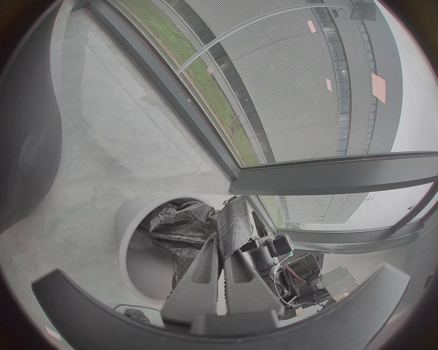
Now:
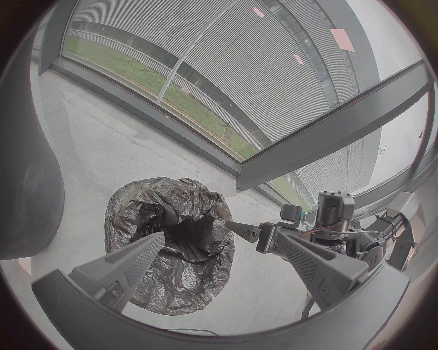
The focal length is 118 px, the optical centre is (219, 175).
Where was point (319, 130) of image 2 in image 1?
[322, 171]
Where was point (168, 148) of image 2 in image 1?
[179, 133]
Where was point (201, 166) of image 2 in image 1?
[205, 161]
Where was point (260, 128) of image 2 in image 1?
[272, 146]
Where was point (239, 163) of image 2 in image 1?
[239, 168]
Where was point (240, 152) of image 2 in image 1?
[244, 157]
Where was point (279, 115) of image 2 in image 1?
[294, 142]
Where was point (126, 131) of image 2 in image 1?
[142, 101]
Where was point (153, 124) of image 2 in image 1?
[173, 103]
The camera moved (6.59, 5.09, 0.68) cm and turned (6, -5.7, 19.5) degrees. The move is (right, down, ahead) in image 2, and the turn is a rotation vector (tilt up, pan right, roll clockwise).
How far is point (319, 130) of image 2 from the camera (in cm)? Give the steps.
In image 1: (322, 171)
Lens distortion: too large to triangulate
Depth ≈ 41.3 cm
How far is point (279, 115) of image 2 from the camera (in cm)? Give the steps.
In image 1: (294, 142)
Lens distortion: too large to triangulate
Depth ≈ 47.2 cm
